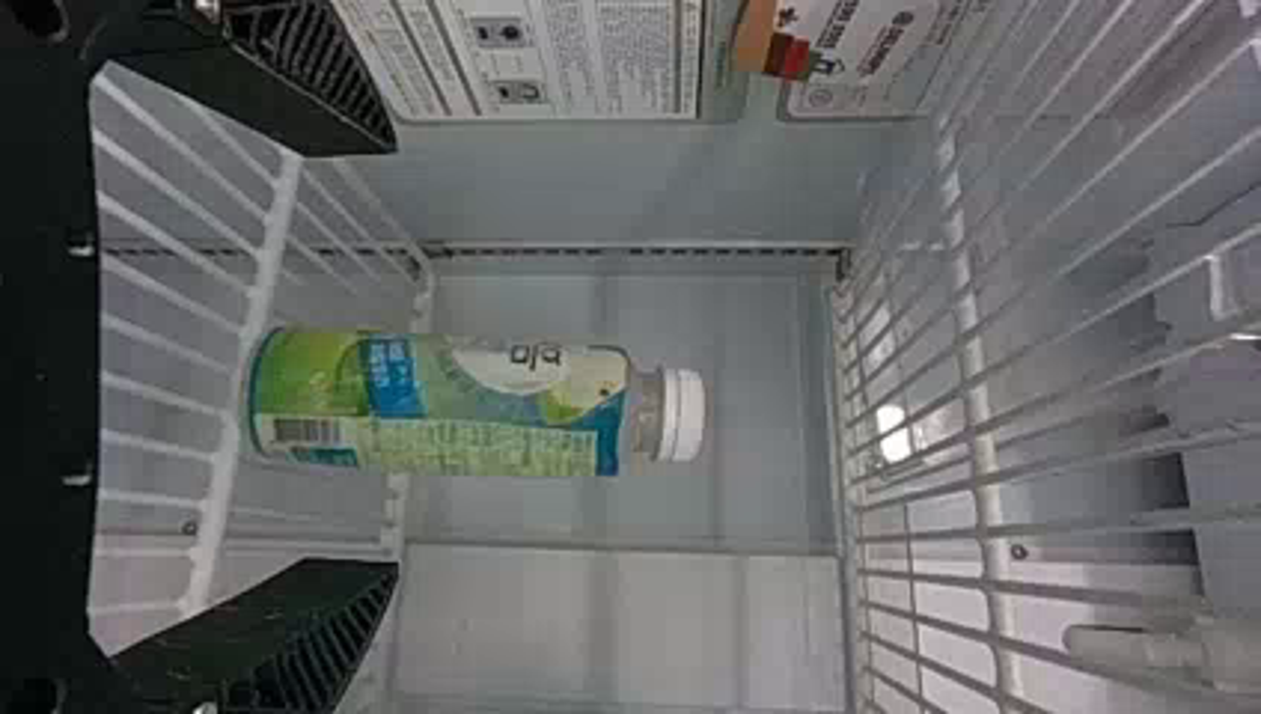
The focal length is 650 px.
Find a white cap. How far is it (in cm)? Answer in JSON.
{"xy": [685, 385], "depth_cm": 26.4}
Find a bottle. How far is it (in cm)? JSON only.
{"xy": [438, 406], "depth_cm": 24.9}
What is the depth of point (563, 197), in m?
0.368
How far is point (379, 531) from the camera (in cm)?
39.1
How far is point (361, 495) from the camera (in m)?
0.391
